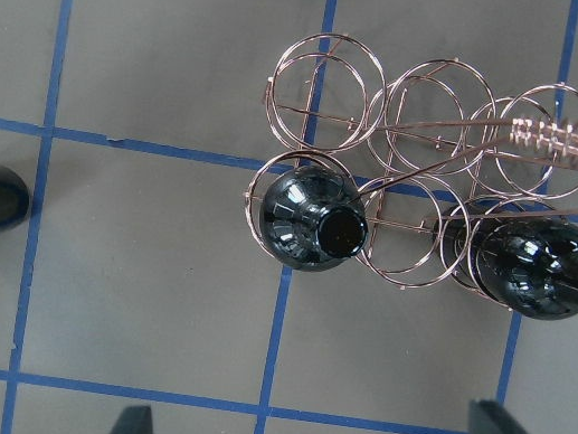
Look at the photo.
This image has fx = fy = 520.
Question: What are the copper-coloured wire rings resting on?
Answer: A grey surface with blue lines

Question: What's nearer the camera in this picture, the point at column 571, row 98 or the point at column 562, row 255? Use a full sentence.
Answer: Measured from the camera, the closer of the point at column 571, row 98 and the point at column 562, row 255 is the point at column 562, row 255.

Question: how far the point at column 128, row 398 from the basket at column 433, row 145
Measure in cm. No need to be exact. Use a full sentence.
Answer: Taking depth into account, the point at column 128, row 398 and the basket at column 433, row 145 are 39 centimetres apart.

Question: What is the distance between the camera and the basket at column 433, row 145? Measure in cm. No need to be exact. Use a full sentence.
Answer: Seen from the camera, the basket at column 433, row 145 lies at a depth of 51 centimetres.

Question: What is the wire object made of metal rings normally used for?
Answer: Holding bottles

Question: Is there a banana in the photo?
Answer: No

